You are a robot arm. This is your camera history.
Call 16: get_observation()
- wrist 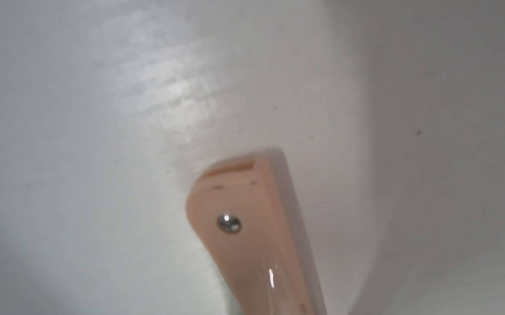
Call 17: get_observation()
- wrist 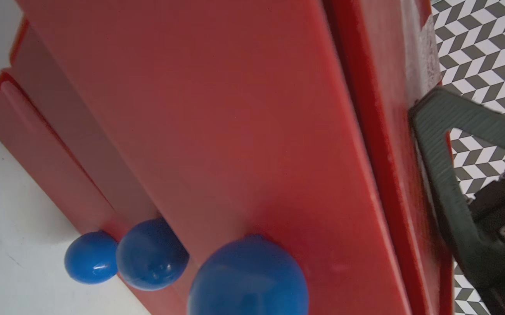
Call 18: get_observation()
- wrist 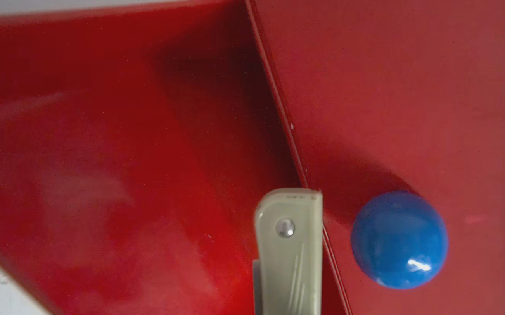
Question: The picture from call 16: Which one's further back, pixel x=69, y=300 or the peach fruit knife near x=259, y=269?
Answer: Pixel x=69, y=300.

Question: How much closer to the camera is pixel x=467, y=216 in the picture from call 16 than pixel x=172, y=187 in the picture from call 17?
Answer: 0.8 in.

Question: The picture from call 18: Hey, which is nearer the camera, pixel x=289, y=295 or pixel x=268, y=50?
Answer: Pixel x=289, y=295.

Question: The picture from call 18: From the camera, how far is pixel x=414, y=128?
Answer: Approx. 3.2 in.

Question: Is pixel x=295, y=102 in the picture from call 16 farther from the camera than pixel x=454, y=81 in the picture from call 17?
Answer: No.

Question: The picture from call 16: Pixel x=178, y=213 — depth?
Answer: Approx. 2.7 in.

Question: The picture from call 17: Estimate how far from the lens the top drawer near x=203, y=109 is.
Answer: Approx. 2.5 in.

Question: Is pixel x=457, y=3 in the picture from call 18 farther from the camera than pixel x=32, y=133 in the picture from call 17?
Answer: No.

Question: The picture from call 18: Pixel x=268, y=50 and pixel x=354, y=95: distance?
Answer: Approx. 1.4 in.

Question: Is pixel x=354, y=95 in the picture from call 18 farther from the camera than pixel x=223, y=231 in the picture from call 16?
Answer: Yes.

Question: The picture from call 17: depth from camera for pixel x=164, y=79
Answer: Approx. 2.6 in.

